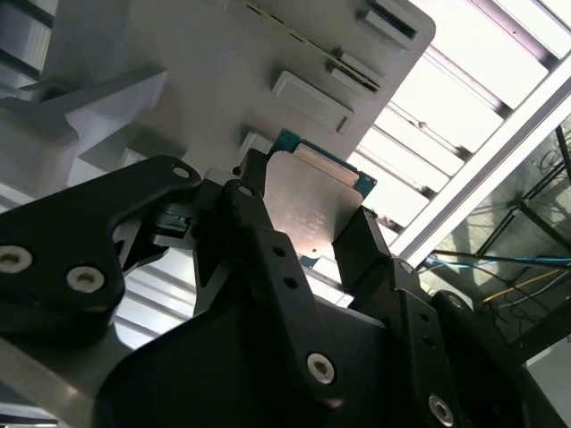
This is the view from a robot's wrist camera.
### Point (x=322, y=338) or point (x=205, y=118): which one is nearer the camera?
Point (x=322, y=338).

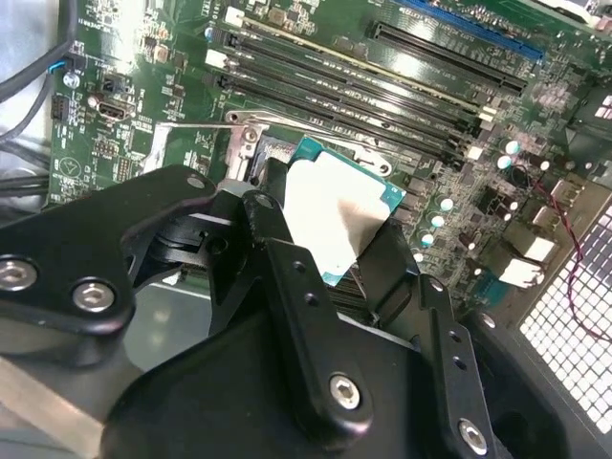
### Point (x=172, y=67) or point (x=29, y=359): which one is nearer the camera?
Point (x=29, y=359).

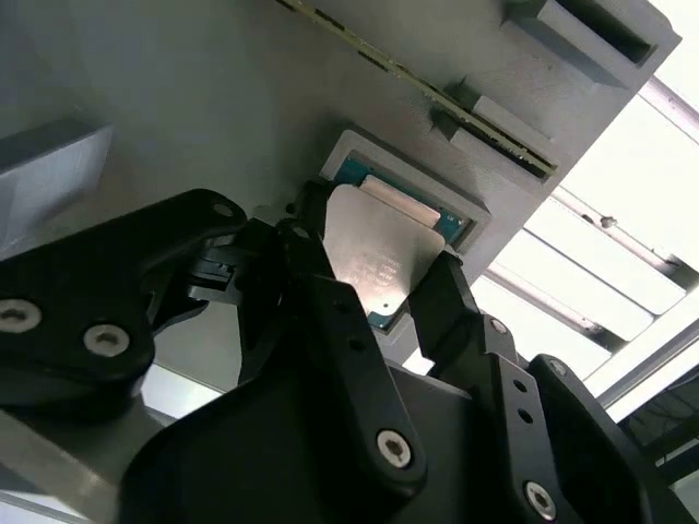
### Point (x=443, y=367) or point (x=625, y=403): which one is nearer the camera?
Point (x=443, y=367).

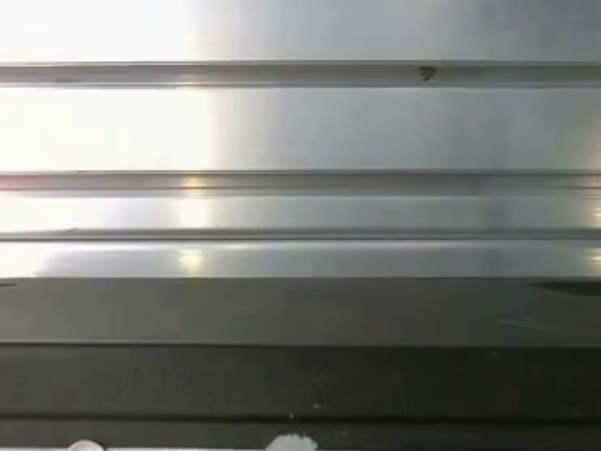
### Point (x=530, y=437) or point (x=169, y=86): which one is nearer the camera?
Point (x=530, y=437).

